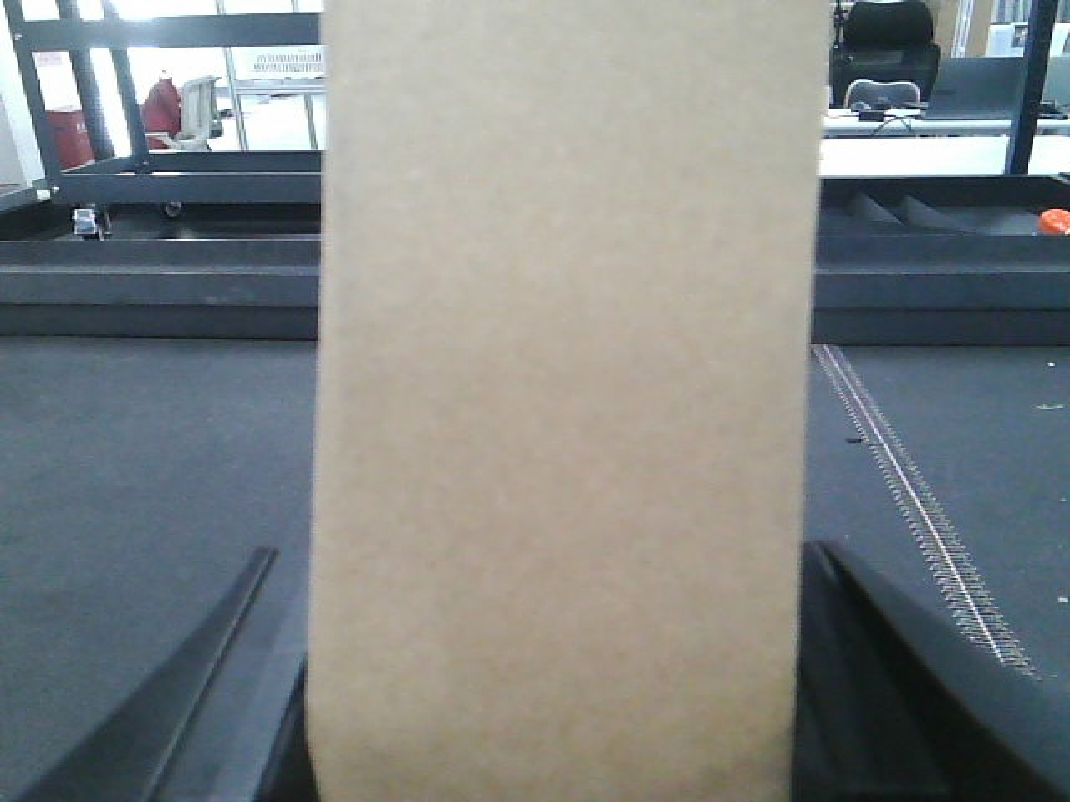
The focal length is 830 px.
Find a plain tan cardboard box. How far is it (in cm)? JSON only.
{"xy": [569, 383], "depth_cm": 7.9}
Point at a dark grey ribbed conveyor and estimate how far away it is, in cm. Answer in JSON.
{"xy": [136, 470], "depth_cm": 66.9}
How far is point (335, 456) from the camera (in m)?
0.081
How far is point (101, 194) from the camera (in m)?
1.666
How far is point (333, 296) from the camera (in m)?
0.080
